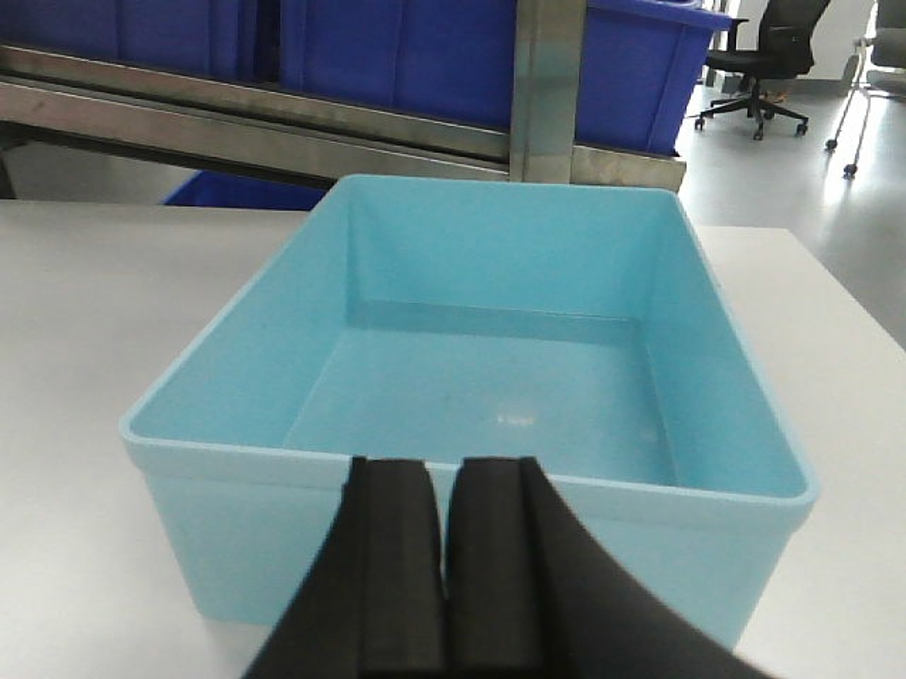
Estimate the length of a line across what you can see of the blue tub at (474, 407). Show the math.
Actual size ≈ 23.8 cm
Endpoints: (149, 392), (778, 422)
Apparent size = √((778 − 149)² + (422 − 392)²) = 630 px
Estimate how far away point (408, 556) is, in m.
0.084
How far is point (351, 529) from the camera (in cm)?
8.9
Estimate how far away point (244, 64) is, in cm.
73.7
